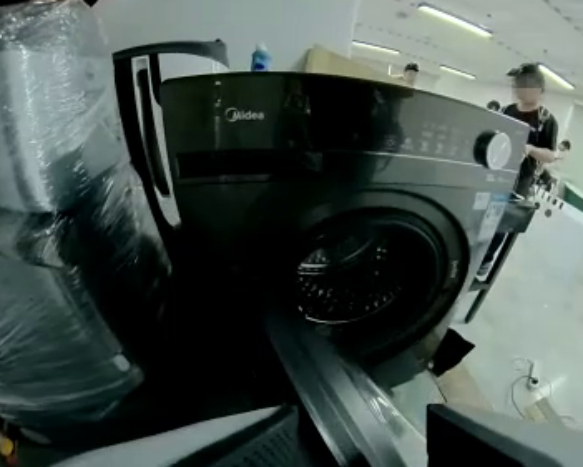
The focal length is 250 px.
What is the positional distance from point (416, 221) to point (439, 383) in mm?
715

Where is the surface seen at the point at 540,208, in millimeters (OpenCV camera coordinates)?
(2849, -456, 2079)

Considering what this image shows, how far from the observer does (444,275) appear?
477 millimetres

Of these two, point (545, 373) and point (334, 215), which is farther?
point (545, 373)

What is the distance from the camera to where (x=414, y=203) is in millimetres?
378

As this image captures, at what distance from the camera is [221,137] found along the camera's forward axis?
0.324m

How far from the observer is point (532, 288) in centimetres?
151.2

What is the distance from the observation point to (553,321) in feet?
3.822

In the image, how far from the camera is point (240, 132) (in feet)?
1.054

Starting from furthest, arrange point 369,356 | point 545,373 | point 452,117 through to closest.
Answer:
point 545,373 → point 369,356 → point 452,117

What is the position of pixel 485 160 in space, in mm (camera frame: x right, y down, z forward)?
(306, -137, 335)

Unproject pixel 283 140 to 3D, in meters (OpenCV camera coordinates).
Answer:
(-0.013, -0.118, 0.326)

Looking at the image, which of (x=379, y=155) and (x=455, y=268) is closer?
(x=379, y=155)

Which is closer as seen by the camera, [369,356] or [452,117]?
[452,117]

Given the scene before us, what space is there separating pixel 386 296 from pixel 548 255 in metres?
3.094

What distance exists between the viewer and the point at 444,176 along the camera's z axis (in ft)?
1.163

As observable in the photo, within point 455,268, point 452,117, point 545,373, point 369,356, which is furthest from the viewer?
point 545,373

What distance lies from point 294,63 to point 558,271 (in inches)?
123.57

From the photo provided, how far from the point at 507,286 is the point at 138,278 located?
7.758 ft

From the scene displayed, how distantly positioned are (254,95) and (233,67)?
134.0cm

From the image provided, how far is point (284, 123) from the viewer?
1.040 ft

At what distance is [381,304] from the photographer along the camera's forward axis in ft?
1.959

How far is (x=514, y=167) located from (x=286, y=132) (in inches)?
16.38
